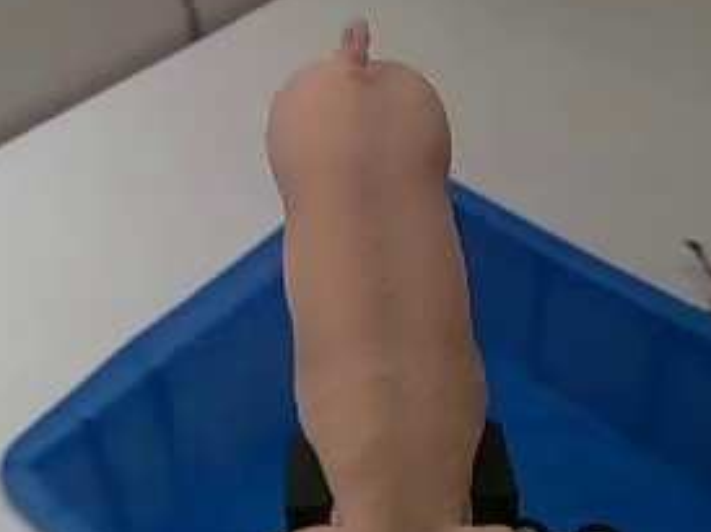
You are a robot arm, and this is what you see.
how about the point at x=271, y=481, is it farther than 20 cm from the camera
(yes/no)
yes

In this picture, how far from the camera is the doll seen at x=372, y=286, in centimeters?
16.0 cm

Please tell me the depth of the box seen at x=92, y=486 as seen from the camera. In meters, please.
0.315 m

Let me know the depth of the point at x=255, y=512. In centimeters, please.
35.4 cm

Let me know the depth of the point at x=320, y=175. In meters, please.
0.160 m

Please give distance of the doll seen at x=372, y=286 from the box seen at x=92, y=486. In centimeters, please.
18.5 cm

